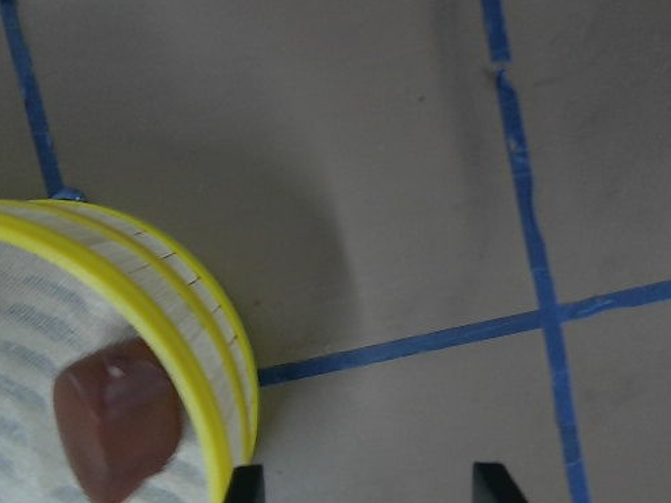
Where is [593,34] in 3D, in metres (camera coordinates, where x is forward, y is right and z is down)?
(0.319, 0.128, -0.108)

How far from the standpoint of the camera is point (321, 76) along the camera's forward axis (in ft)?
1.063

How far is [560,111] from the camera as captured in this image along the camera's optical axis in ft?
1.060

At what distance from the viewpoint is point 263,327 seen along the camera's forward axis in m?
0.338

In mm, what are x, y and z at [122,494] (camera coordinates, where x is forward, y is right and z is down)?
(238, -82, 94)

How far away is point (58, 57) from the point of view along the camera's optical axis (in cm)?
32.6

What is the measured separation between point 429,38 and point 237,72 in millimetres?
99

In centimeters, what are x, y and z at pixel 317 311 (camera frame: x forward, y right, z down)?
(33.6, -1.0, 3.2)

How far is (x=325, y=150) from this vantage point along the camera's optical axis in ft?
1.075

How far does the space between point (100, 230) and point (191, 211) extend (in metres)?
0.080

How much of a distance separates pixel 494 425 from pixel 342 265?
11.9 cm

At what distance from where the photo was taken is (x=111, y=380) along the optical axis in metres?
0.231

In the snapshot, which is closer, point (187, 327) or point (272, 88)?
point (187, 327)

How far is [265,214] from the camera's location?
332 millimetres

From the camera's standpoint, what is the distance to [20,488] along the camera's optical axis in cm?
26.7

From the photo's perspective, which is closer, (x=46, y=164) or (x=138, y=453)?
(x=138, y=453)

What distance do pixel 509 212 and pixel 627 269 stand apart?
6.8 cm

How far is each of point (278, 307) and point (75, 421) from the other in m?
0.129

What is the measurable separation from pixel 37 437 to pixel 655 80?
0.336 meters

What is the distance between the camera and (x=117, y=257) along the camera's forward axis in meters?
0.235

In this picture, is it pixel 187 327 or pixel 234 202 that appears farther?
pixel 234 202
